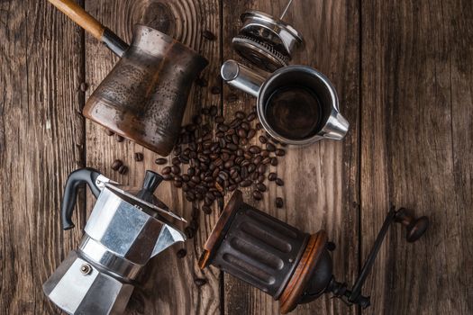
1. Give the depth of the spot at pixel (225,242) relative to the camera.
The spot at pixel (225,242) sits about 70.7 cm away.
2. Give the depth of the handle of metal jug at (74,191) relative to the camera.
The handle of metal jug at (74,191) sits about 73.0 cm away.
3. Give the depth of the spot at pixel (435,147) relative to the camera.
The spot at pixel (435,147) sits about 77.6 cm away.
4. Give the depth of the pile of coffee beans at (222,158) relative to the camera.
The pile of coffee beans at (222,158) sits about 76.9 cm away.
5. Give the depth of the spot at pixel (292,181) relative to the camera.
The spot at pixel (292,181) sits about 77.6 cm away.
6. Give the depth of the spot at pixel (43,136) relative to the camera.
The spot at pixel (43,136) sits about 79.0 cm away.
